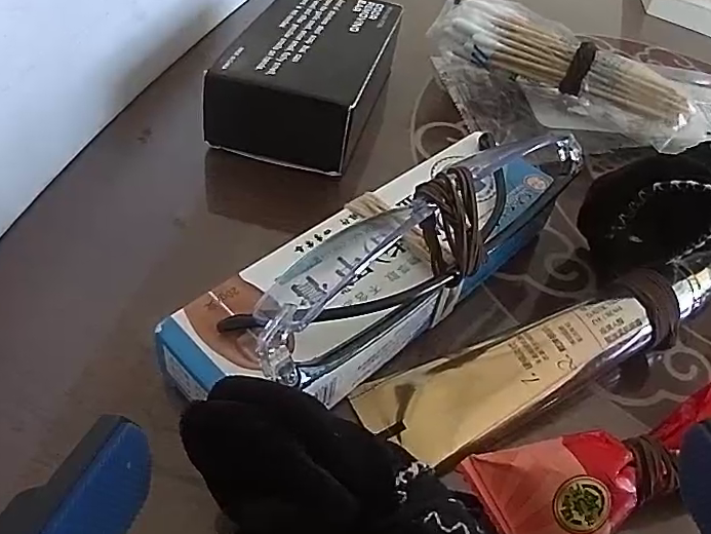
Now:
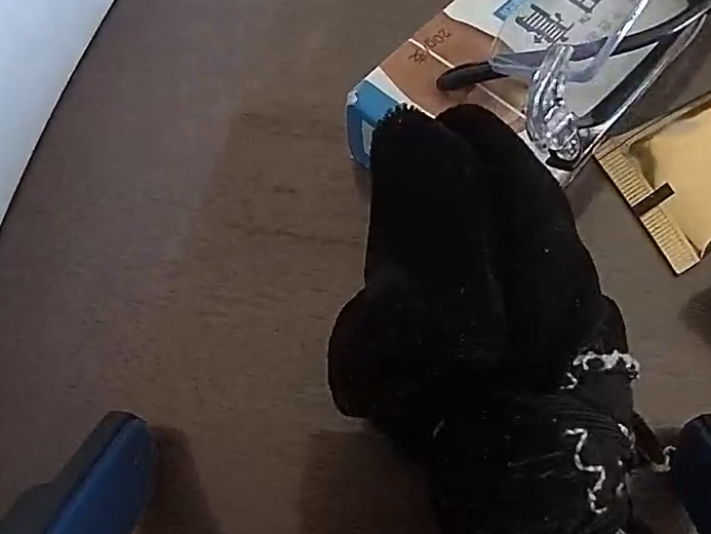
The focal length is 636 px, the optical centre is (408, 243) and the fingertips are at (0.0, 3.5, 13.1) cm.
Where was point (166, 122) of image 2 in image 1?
[34, 320]
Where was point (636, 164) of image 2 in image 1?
[379, 404]
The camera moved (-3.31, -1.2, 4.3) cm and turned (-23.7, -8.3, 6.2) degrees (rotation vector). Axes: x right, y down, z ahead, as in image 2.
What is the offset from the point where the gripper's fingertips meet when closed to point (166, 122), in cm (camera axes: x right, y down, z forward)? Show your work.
In image 1: (34, 320)
Lens distortion: too large to triangulate
Depth ≈ 14.9 cm
Right of the camera ≈ -6.1 cm
Down from the camera ≈ -3.0 cm
Offset = (right, down, depth) − fingertips = (-6.1, -3.0, 14.9) − (0.0, 3.5, 13.1) = (-6.1, -6.5, 1.8) cm
Between the fingers? no
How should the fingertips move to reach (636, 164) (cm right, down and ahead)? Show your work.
In image 1: (379, 404)
Lens distortion: too large to triangulate
Depth ≈ 14.0 cm
Right of the camera ≈ 5.3 cm
Down from the camera ≈ -1.8 cm
Offset = (right, down, depth) − fingertips = (5.3, -1.8, 14.0) − (0.0, 3.5, 13.1) = (5.3, -5.3, 0.9) cm
Between the fingers? no
